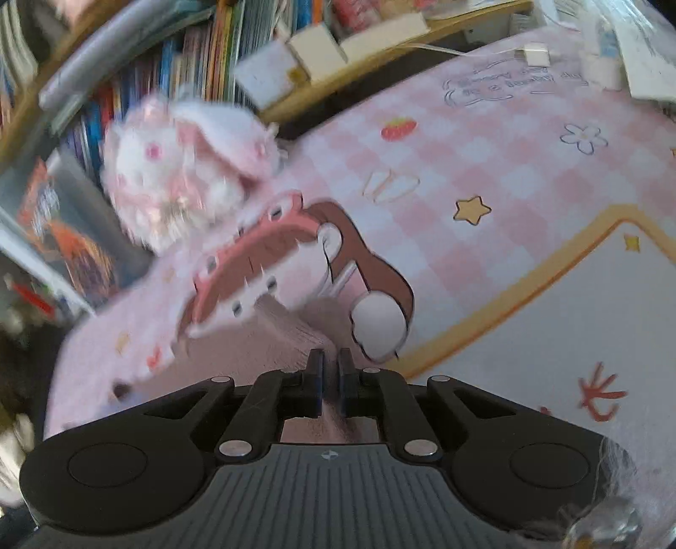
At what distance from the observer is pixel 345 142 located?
0.311m

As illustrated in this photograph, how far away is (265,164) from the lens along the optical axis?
317mm

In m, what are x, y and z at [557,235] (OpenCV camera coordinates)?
(0.133, -0.027, 0.146)

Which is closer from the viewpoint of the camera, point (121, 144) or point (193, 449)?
point (193, 449)

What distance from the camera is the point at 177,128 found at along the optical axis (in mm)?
271

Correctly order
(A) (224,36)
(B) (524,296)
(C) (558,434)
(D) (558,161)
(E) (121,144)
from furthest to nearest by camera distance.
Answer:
1. (A) (224,36)
2. (E) (121,144)
3. (D) (558,161)
4. (B) (524,296)
5. (C) (558,434)

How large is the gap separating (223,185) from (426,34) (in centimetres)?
33.0

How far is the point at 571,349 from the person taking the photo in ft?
0.376

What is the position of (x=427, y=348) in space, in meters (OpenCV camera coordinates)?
(0.052, 0.035, 0.156)

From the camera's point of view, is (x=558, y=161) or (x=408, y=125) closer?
(x=558, y=161)

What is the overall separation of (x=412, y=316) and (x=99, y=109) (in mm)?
506

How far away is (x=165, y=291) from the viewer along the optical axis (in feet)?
1.106

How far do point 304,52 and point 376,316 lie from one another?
361 millimetres

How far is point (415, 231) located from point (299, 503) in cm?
18.5

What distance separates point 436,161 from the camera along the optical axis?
0.228 meters

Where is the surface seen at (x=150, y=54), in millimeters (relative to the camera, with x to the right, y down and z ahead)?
(-243, -312, 297)

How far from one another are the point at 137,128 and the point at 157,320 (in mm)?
213

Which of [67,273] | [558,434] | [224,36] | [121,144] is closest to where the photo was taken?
[558,434]

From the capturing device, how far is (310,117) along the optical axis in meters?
0.375

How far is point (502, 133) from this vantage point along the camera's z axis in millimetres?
208

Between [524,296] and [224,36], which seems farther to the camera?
[224,36]

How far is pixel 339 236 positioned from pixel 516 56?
1.062 ft

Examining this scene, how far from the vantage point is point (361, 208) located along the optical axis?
0.241 meters
